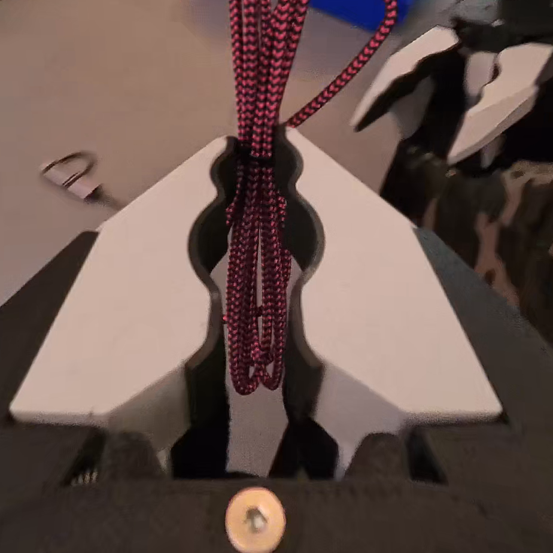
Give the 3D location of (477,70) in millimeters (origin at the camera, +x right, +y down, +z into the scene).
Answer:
(133, -138, 305)

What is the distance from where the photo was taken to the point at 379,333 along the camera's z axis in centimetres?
7.7

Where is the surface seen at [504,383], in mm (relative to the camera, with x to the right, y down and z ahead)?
(31, 14, 71)

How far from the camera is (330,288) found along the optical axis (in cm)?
8.3

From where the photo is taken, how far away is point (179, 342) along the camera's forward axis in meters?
0.075

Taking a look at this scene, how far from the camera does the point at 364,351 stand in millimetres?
75

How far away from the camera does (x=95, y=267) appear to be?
0.280 ft

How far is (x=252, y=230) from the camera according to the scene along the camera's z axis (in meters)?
0.148

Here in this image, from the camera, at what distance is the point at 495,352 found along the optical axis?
7.5 centimetres

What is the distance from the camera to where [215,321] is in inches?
3.06

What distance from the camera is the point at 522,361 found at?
0.074 metres

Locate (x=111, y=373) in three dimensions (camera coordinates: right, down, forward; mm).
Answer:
(-23, 13, 71)
